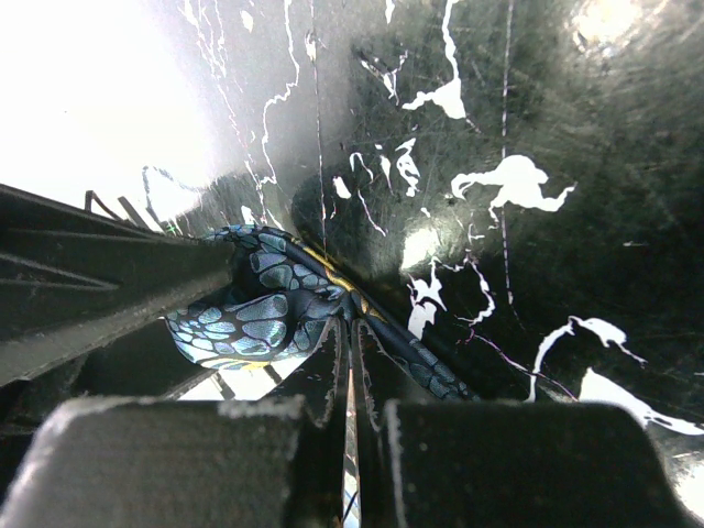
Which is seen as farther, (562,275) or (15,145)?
(15,145)

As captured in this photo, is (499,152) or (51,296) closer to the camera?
(499,152)

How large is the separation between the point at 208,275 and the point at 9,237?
0.194ft

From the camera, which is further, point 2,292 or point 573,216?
point 2,292

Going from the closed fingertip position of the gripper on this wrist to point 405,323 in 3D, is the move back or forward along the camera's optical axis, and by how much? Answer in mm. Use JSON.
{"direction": "back", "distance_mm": 18}

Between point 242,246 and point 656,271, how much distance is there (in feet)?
0.42

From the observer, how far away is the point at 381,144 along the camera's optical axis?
94 millimetres

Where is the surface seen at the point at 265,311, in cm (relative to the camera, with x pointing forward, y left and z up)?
(14.3, 3.0, -1.4)

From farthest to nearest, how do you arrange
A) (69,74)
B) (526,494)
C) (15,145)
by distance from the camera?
(15,145), (69,74), (526,494)

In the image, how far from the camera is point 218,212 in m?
0.23

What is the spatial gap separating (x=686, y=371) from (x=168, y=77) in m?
0.20

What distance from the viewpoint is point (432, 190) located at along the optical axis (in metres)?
0.09

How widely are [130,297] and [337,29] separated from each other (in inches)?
3.61

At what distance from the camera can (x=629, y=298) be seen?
67mm

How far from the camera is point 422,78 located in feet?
0.25

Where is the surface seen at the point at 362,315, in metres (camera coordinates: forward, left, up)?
(0.140, -0.002, -0.015)

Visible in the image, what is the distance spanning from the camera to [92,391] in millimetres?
153

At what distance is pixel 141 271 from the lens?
0.427 ft

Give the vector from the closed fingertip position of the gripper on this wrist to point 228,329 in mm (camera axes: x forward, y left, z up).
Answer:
(-8, 40, -1)

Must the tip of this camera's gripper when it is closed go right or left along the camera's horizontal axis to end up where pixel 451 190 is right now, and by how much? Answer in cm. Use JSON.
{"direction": "right", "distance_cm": 2.1}

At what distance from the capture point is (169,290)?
12.8 centimetres

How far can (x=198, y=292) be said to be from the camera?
134 mm

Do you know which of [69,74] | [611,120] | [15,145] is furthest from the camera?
[15,145]

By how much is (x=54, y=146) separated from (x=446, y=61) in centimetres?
79.2

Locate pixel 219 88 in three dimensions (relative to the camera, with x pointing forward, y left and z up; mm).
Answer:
(146, 47, 62)

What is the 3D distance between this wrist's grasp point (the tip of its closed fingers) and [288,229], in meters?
0.04
